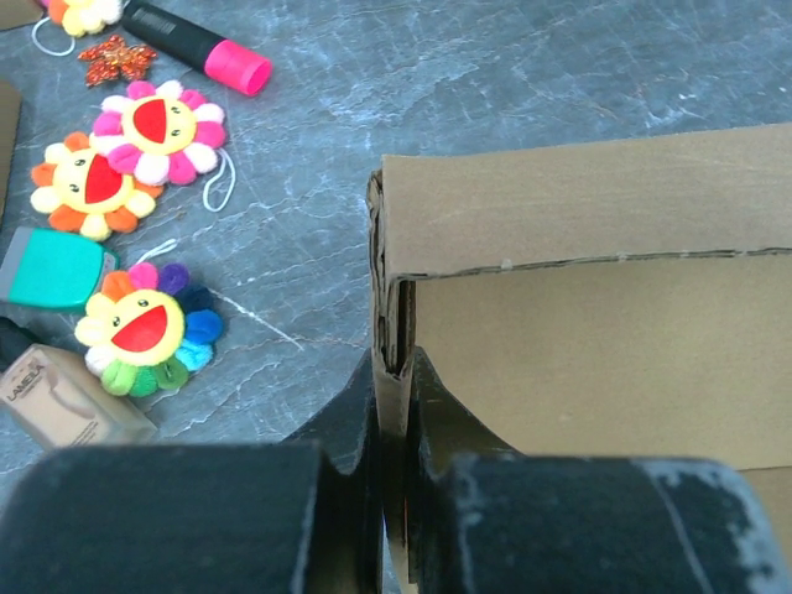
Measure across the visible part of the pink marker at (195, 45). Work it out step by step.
Actual size ≈ 2.4 cm
Opposite edges: (187, 63), (204, 29)
Apparent size = √((204 − 187)² + (63 − 29)²) = 38 px
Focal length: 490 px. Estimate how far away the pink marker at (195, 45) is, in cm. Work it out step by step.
Depth = focal length × actual size / apparent size = 490 × 2.4 / 38 = 30.9 cm
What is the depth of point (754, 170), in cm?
9.8
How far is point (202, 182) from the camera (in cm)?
28.9
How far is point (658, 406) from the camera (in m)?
0.186
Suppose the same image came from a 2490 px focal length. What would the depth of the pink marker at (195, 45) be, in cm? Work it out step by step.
Depth = focal length × actual size / apparent size = 2490 × 2.4 / 38 = 157.3 cm
